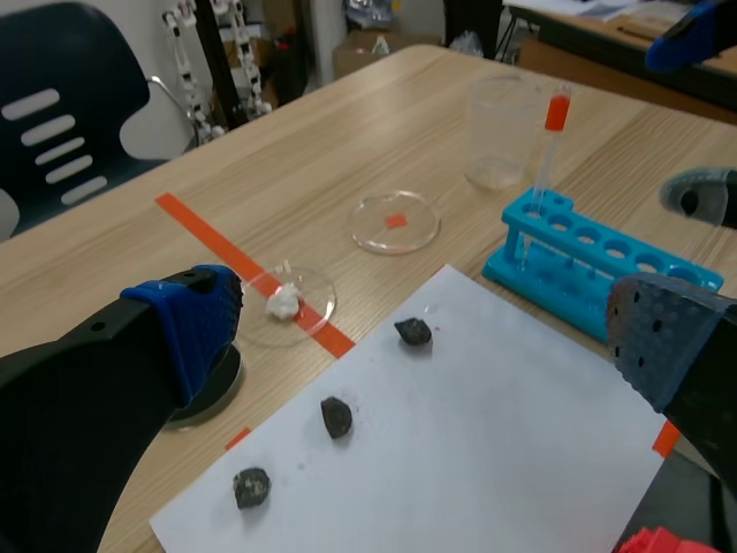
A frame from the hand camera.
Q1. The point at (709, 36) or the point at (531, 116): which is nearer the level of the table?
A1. The point at (531, 116).

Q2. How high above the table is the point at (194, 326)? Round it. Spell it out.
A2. Twenty-two centimetres.

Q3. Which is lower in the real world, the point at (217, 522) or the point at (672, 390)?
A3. The point at (217, 522).

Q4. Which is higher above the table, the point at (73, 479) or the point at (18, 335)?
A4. The point at (73, 479).

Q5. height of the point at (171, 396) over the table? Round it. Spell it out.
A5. Twenty-one centimetres.

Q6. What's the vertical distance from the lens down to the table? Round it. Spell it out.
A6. Twenty-nine centimetres.

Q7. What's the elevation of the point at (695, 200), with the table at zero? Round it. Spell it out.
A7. Seventeen centimetres.

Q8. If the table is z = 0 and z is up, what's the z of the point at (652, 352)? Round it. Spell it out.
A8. Twenty-one centimetres.

